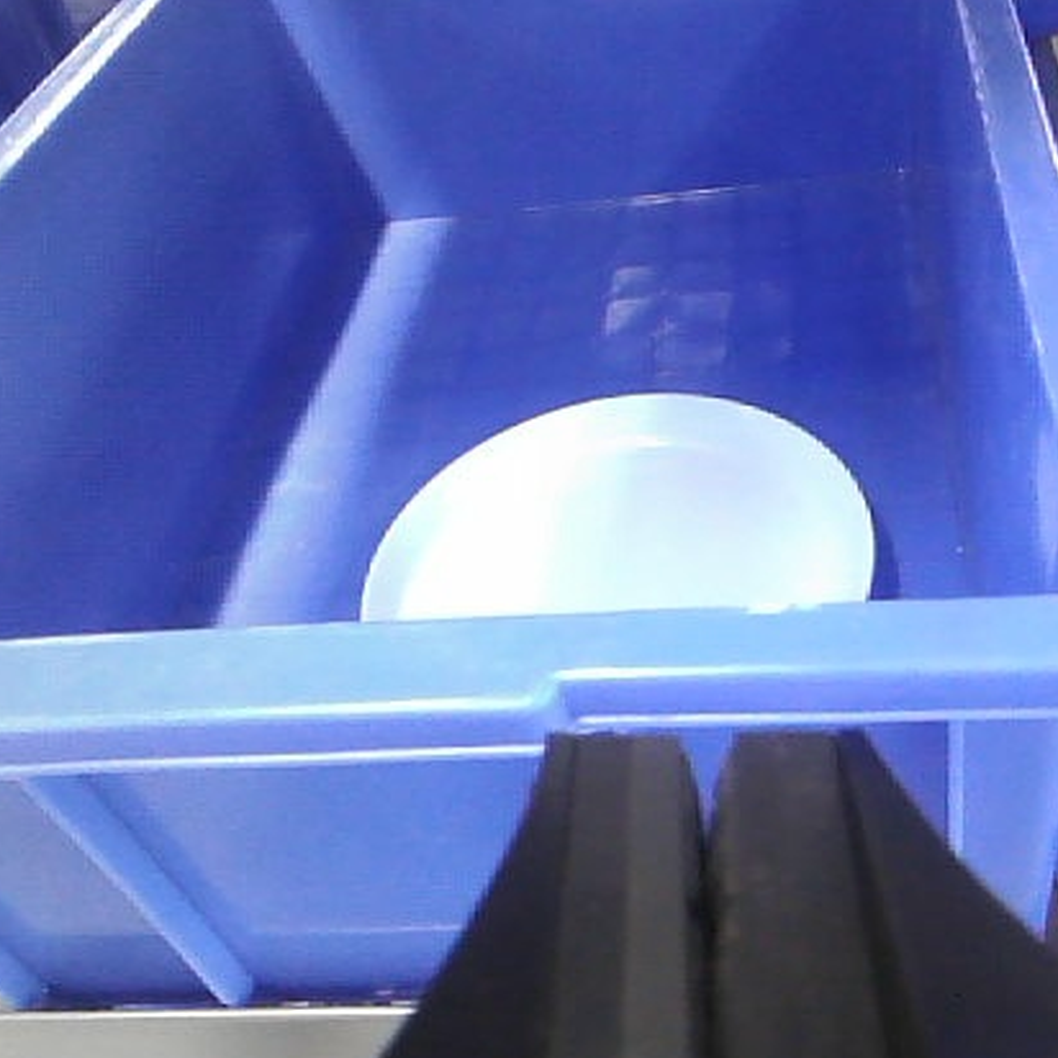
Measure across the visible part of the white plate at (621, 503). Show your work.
Physical size ~ 17.5 cm
Opposite edges: (404, 510), (863, 497)
Apparent size = sqrt((863 - 404)**2 + (510 - 497)**2) = 459 px
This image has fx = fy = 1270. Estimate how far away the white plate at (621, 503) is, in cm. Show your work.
Depth = focal length * physical size / apparent size = 1270 * 17.5 / 459 = 48.4 cm
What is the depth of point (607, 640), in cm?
24.7
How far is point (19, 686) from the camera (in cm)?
25.9
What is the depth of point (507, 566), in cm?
48.4
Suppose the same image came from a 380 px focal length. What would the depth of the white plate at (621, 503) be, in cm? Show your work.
Depth = focal length * physical size / apparent size = 380 * 17.5 / 459 = 14.5 cm
